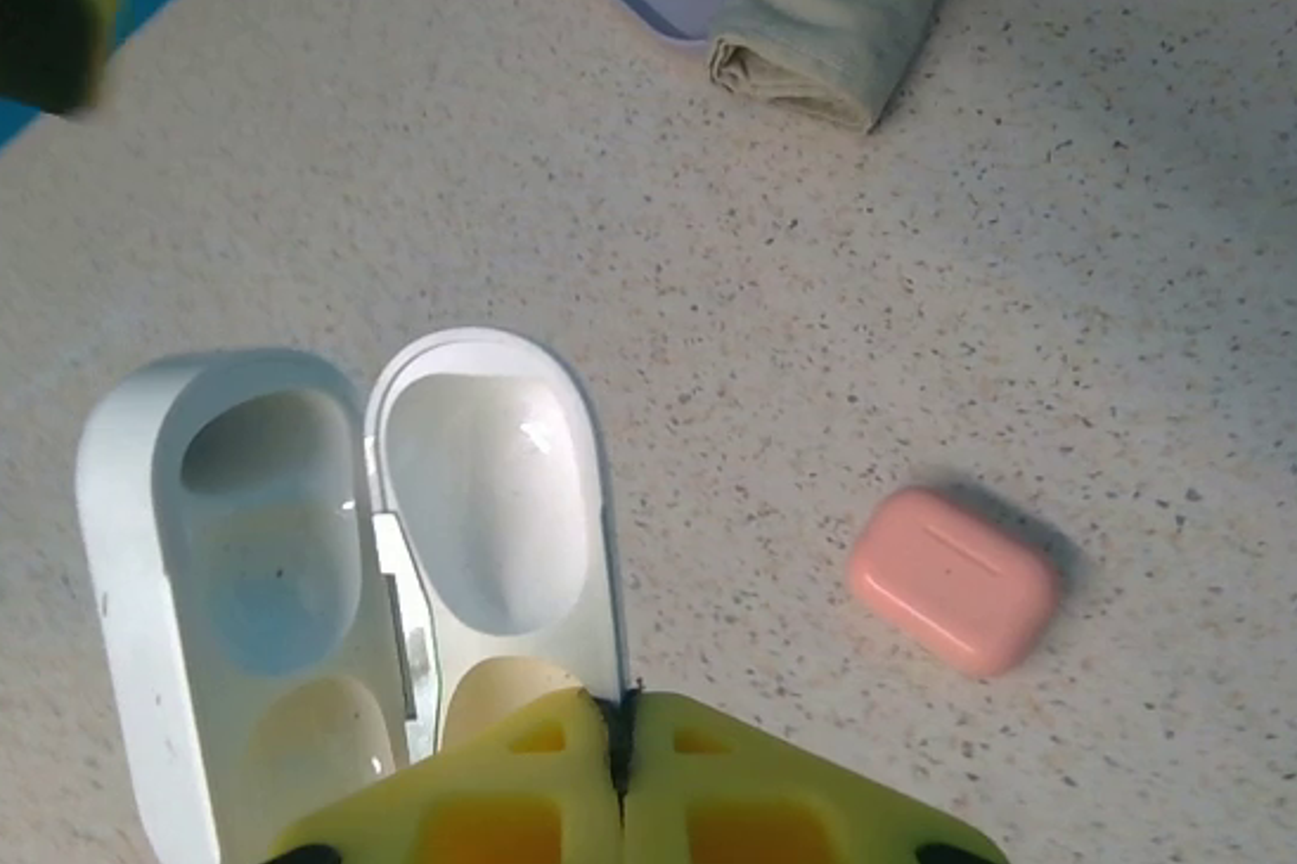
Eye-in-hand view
The pink case at 947,578 sits, compared with the white charging case at 332,597, to the right in the photo.
In distance from the camera, the pink case at 947,578 compared with the white charging case at 332,597 is farther.
